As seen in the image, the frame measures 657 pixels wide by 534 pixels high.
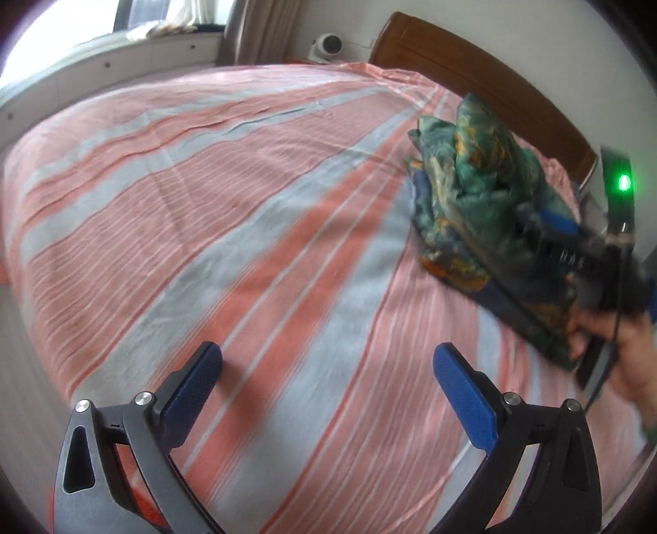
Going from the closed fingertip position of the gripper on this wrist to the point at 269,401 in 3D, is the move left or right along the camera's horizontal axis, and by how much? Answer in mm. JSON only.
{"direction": "left", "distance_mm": 24}

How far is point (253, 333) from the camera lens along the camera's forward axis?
11.2 cm

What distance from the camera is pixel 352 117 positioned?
1.122ft

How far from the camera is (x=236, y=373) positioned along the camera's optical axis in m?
0.10

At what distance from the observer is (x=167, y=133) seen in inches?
6.87

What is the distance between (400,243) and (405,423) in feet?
0.43

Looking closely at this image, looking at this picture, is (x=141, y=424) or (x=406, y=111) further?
(x=406, y=111)

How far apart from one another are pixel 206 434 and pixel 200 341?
0.136 ft

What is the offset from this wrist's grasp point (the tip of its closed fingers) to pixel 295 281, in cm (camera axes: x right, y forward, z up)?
(-1.7, 0.7, 3.0)

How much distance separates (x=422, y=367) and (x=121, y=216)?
202mm

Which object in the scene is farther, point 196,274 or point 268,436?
point 196,274

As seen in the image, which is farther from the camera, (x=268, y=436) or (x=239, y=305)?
(x=239, y=305)

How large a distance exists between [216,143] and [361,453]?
24.7cm

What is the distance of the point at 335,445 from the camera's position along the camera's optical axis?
92mm

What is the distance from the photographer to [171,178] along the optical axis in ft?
0.49

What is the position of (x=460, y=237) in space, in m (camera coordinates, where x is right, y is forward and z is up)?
(0.108, 0.183, 0.029)

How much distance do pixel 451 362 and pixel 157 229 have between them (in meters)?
0.16

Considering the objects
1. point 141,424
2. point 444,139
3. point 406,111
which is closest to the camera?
point 141,424

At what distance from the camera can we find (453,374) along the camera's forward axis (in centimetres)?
8.6

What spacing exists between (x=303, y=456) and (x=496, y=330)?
6.86 inches

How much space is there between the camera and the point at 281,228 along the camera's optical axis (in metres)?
0.16

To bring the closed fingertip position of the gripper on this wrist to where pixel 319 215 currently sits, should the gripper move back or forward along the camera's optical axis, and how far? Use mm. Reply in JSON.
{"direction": "forward", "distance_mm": 48}

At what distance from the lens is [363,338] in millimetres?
130

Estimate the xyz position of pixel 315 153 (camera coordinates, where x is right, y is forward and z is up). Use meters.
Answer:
(-0.011, 0.231, 0.118)

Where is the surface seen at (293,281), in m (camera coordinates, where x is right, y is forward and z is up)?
(-0.018, 0.137, -0.005)

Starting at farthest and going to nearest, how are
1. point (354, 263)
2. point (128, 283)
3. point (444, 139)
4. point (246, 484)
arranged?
point (444, 139) > point (354, 263) > point (128, 283) > point (246, 484)

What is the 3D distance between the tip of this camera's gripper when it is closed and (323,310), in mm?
15
